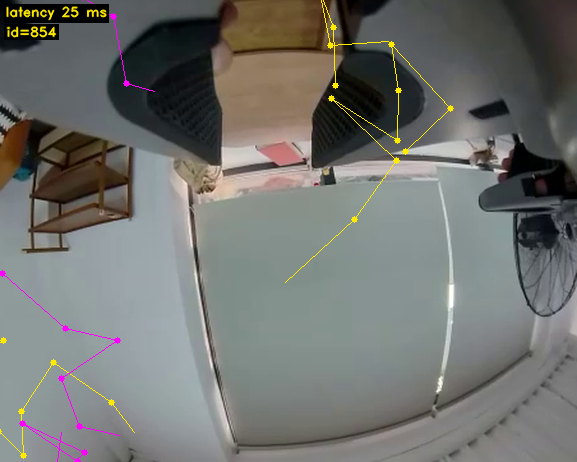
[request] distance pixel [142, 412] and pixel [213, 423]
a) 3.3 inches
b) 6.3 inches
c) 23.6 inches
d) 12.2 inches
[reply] c
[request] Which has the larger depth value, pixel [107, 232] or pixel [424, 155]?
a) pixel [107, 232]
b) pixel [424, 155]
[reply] b
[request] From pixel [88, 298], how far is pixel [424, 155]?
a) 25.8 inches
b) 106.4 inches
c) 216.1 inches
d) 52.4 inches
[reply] b
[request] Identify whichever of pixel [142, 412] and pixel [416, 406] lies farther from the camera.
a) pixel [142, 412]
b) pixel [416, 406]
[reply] b
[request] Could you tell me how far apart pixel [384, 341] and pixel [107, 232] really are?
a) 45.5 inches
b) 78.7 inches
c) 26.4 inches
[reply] b
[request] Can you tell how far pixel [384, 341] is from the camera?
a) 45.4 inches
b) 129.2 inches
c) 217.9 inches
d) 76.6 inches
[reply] a
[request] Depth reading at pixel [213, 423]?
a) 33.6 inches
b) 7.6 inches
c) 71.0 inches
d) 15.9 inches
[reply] a
